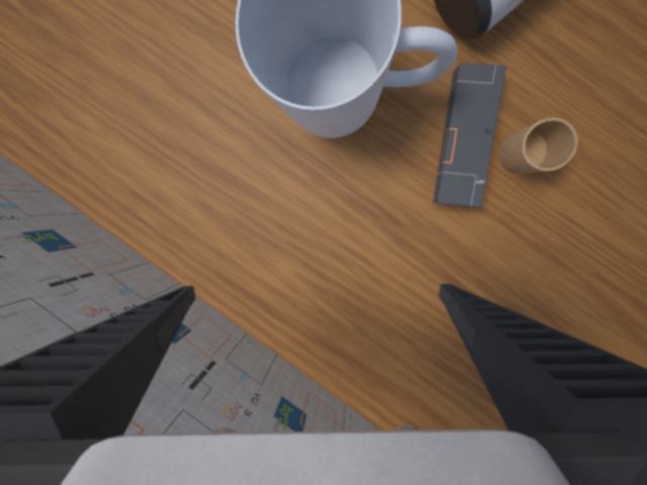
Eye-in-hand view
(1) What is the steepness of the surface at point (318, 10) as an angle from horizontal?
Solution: around 87 deg
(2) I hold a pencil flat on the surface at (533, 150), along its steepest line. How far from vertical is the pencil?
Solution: around 90 deg
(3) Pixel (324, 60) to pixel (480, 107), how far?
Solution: around 0.12 meters
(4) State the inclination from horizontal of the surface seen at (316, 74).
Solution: around 0 deg
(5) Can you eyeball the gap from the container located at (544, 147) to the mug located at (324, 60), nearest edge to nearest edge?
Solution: around 0.06 meters
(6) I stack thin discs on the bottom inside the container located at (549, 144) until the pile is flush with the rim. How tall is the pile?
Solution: around 0.03 meters
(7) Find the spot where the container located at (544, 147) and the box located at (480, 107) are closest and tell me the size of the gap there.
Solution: around 0.01 meters
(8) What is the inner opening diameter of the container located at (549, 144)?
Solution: around 0.03 meters
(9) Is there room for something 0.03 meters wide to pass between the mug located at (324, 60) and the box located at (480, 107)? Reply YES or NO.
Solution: NO
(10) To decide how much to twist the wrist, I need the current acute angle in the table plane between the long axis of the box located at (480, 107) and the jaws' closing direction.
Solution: around 84 deg
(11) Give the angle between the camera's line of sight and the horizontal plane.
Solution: around 80 deg
